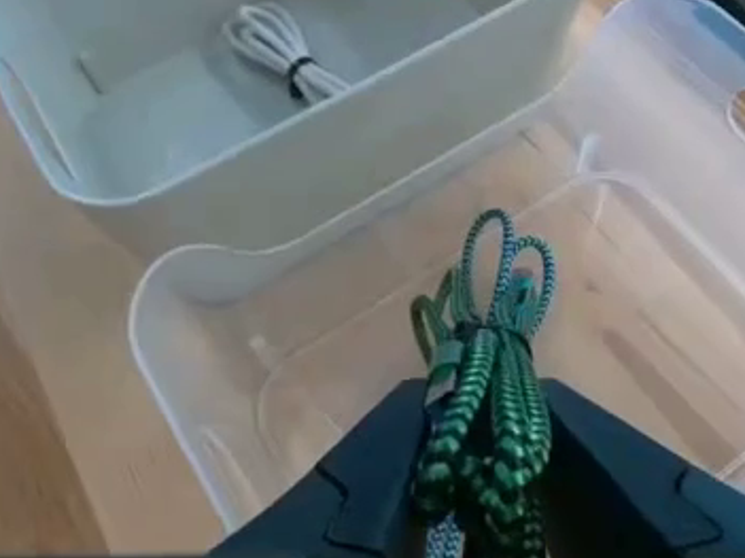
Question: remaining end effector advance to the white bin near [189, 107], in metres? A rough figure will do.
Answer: 0.21 metres

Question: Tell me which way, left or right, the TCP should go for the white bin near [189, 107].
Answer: left

